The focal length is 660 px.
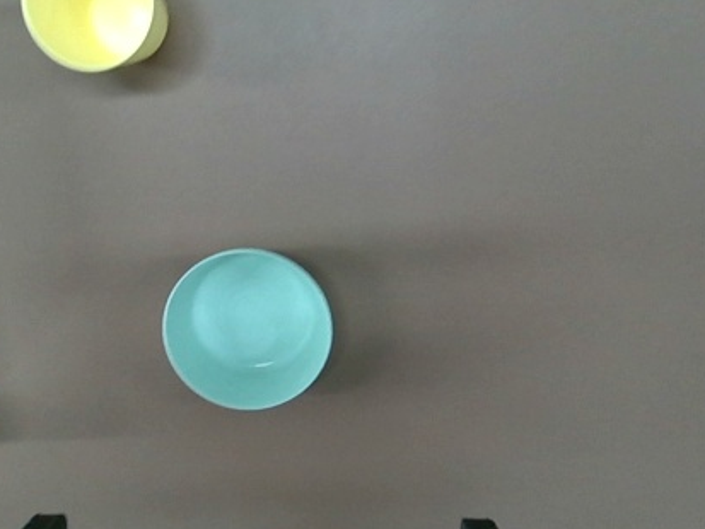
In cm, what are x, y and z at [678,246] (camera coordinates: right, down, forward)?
(24.4, -1.3, 51.3)

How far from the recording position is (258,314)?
51.1 cm

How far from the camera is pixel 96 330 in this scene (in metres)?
0.513

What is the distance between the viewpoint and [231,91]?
1.545 ft

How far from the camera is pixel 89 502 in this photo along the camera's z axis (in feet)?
1.812

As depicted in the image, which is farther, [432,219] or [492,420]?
[492,420]

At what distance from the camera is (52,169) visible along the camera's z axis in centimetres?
47.9

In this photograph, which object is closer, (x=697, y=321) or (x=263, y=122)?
(x=263, y=122)

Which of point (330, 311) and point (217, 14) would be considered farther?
point (330, 311)

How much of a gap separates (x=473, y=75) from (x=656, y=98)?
13.1cm

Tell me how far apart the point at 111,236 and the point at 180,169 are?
0.075 meters

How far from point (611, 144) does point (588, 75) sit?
0.052 m

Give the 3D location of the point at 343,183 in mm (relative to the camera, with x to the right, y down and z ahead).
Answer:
(-7, -60, 492)

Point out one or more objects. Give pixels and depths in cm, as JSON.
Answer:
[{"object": "bowl", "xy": [248, 331], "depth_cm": 51.4}]

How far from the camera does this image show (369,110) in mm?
478

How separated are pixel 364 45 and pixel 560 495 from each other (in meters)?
0.399

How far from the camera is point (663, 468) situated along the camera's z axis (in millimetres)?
562

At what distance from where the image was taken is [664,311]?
0.526 meters
